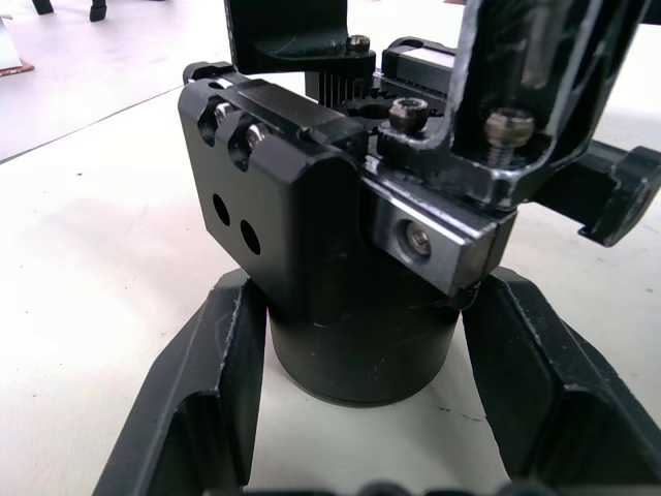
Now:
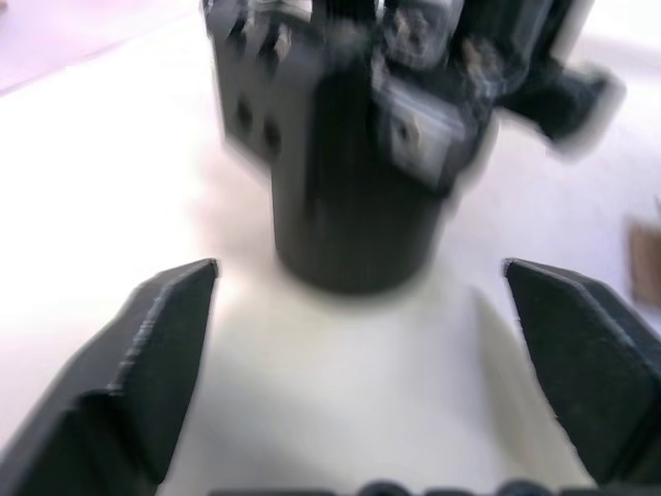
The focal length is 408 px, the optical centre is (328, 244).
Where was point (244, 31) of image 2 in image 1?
[215, 116]
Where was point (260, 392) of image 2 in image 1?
out of view
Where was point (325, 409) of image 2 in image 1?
out of view
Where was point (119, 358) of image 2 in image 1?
on the gripper
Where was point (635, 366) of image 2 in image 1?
on the gripper
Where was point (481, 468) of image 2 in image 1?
out of view
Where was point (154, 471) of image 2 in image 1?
on the gripper
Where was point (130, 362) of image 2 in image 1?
on the gripper
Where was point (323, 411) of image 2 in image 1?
out of view
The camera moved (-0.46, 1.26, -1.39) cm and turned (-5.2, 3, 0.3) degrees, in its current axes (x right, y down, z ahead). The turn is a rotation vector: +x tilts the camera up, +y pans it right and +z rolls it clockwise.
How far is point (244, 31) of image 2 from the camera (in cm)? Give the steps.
Same point in image 1: (215, 116)
Lens distortion: small
Corrected for the turn = (215, 116) rotated by (5.2, -3, -0.3) degrees = (187, 72)
Shift in x = 187 - 244 = -57 px
Pixels from centre = 187 - 328 = -141 px
Depth = (focal length × move right - pixels from centre × move ahead) / shift = (408 × (-0.46) - (-141) × (-1.39)) / (-57) = (-187.68 - 195.99) / (-57) = -383.67 / (-57) = 6.7 cm
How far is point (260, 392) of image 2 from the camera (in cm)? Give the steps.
Same point in image 1: out of view, so can't triangulate
Estimated depth ≈ 8.6 cm
